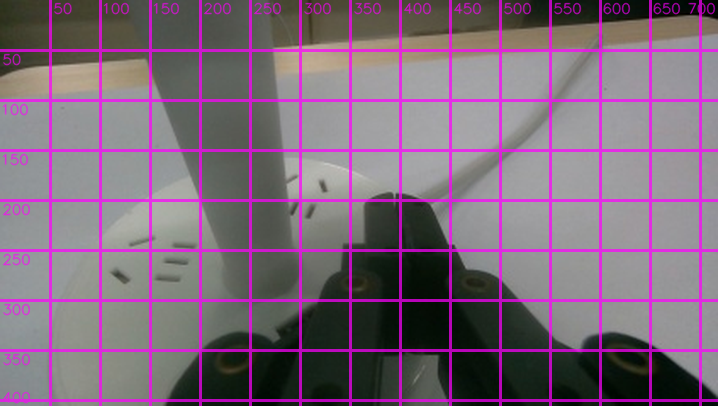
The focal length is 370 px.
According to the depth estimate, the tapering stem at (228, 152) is 7 cm from the camera.
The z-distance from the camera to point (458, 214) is 18 cm.
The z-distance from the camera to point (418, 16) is 137 cm.
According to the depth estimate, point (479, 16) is 144 cm from the camera.
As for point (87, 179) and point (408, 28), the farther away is point (408, 28).
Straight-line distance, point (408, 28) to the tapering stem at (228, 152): 149 cm.
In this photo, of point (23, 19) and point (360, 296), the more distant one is point (23, 19).
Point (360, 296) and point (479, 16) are 164 cm apart.
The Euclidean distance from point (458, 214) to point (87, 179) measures 19 cm.
